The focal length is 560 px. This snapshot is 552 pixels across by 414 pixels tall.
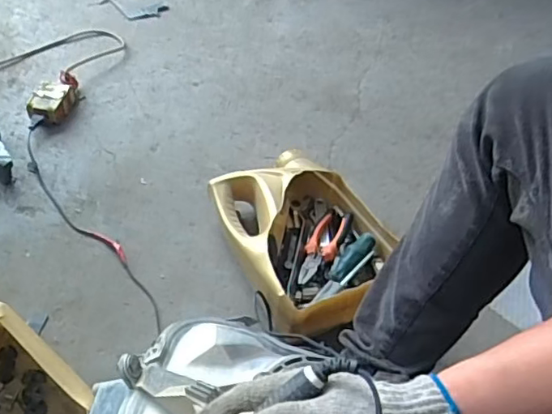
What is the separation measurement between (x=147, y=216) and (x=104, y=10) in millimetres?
652

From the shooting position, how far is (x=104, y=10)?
1319 mm

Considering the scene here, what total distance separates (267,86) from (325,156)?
0.233 metres

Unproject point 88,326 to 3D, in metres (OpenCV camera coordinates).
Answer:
(-0.273, 0.174, 0.787)

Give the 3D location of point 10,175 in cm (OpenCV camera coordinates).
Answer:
(-46.9, -5.7, 93.8)

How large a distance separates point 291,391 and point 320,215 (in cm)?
59.0

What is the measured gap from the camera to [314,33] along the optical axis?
4.302 feet

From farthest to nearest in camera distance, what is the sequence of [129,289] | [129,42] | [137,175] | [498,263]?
[129,42] → [137,175] → [129,289] → [498,263]

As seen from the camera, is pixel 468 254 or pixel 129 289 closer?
pixel 468 254

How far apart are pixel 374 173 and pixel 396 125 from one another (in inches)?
5.56

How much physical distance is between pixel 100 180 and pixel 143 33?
456 mm

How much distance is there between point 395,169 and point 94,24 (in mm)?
759

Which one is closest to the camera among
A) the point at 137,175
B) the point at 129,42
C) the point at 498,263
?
the point at 498,263

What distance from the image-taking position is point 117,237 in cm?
88.4

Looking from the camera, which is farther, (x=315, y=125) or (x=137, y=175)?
(x=315, y=125)

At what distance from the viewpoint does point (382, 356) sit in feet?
2.051

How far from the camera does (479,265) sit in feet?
1.909

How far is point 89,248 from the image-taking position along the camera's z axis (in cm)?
87.2

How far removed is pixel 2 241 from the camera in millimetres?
861

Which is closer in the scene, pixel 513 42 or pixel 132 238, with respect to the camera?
pixel 132 238

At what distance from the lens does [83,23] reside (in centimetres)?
127.1

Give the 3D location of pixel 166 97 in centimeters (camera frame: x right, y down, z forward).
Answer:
(-22.4, -22.2, 112.8)

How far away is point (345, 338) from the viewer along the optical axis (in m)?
0.660
